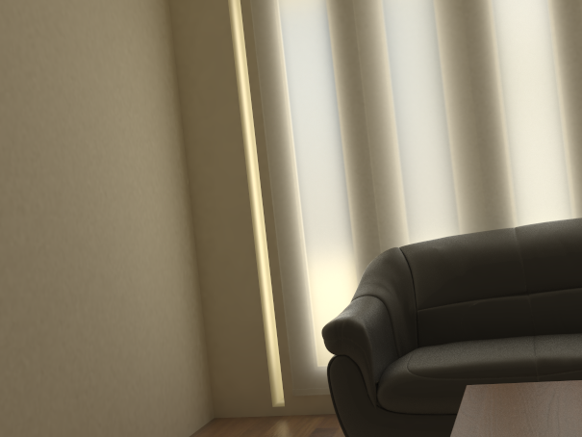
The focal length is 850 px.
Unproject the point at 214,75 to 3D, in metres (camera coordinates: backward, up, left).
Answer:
(-4.69, 0.79, 0.43)

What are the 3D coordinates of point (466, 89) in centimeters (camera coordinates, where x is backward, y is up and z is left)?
(-431, 65, -88)

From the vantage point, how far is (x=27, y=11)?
3343 millimetres

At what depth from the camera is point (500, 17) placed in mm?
4253

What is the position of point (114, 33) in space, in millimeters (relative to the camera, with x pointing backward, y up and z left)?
(-4064, 891, 847)

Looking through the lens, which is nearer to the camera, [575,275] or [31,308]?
[31,308]

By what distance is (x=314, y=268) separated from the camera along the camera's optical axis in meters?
4.57

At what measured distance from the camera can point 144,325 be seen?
4.07 metres

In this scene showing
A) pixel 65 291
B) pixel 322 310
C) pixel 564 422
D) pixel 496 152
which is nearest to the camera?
pixel 564 422

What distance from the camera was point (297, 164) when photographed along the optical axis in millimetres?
4569

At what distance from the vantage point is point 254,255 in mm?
4675

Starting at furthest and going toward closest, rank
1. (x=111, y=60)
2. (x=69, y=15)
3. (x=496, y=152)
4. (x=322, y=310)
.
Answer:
(x=322, y=310)
(x=496, y=152)
(x=111, y=60)
(x=69, y=15)

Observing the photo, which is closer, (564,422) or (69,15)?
(564,422)

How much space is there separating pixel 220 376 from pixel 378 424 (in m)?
1.50

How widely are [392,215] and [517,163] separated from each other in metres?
0.67

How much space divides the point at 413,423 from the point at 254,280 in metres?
1.51

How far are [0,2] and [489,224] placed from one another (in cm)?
253

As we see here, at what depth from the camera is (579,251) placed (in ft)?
12.5

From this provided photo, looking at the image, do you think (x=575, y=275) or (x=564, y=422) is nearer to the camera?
(x=564, y=422)

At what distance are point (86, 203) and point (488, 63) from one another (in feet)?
6.88

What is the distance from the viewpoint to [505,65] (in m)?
4.26

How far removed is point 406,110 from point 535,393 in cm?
209

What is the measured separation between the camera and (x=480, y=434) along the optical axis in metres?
2.25
